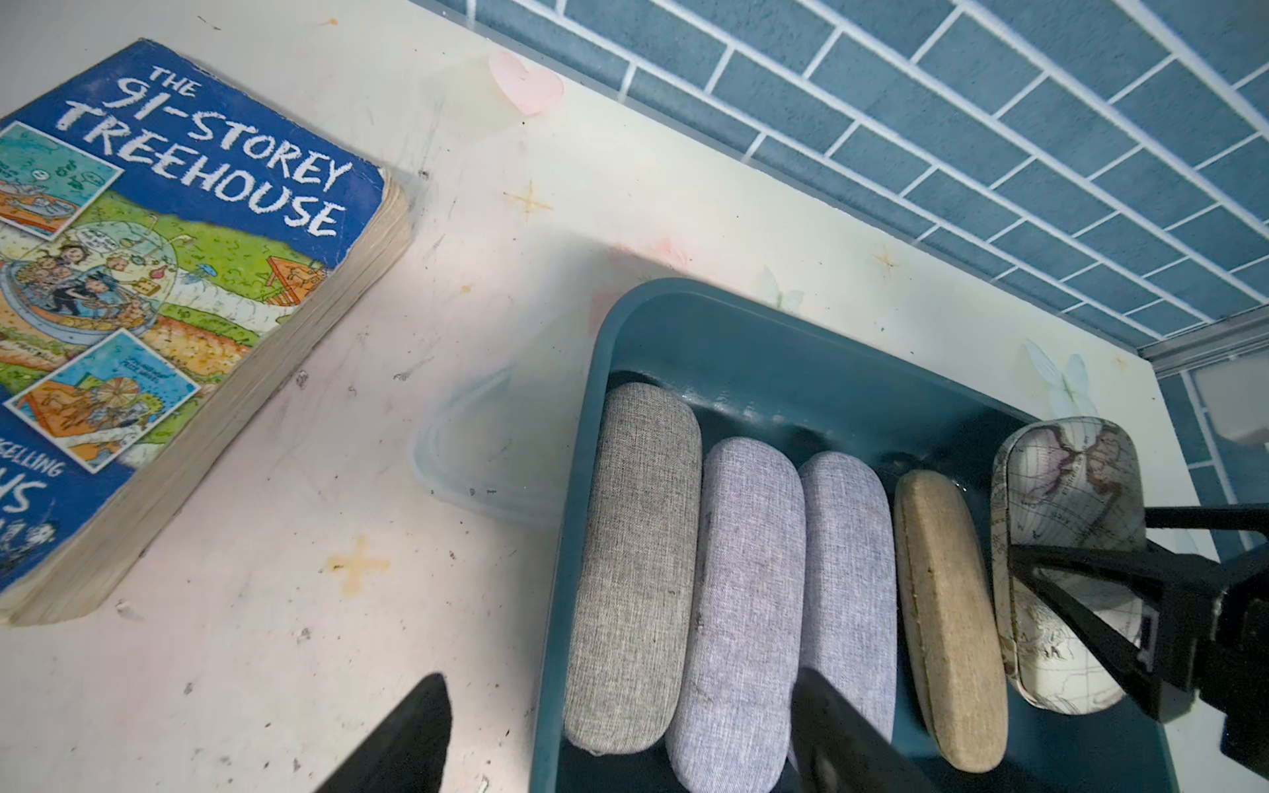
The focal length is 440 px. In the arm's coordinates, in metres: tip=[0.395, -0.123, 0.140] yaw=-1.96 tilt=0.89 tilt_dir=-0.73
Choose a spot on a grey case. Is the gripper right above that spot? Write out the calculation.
Grey case: at (638, 548)
Where the gripper would land: (554, 648)
Offset right in the picture ≈ 0.046 m
Offset up in the picture ≈ 0.034 m
Picture right, in the arm's axes = (cos(yaw), sin(yaw)) = (cos(-1.96), sin(-1.96)) = (-0.379, -0.925)
Picture up, in the arm's axes = (-sin(yaw), cos(yaw)) = (0.925, -0.379)
Move = offset right · picture right + offset up · picture up = 0.046 · (-0.379, -0.925) + 0.034 · (0.925, -0.379) = (0.014, -0.055) m
Target = tip + move = (0.395, -0.123) + (0.014, -0.055) = (0.409, -0.178) m
Length of the move = √(0.014² + (-0.055)²) = 0.057 m
Lined up (within 0.02 m)? 0.057 ≥ 0.02, so no
